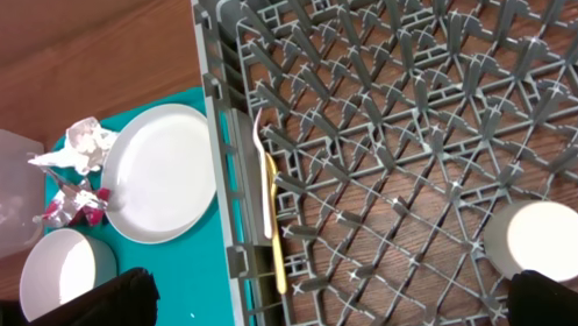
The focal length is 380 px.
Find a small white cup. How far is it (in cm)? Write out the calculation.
Position in the image: (70, 263)
Opposite edges: (20, 287), (105, 243)
Apparent span = √((105 − 20)² + (287 − 243)²) = 96 px
Real span ≈ 11.9 cm
Distance from the camera = focal length × real span / apparent span = 380 × 11.9 / 96 = 47.1 cm
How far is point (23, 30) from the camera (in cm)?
61.2
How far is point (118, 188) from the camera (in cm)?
52.2
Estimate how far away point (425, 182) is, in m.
0.405
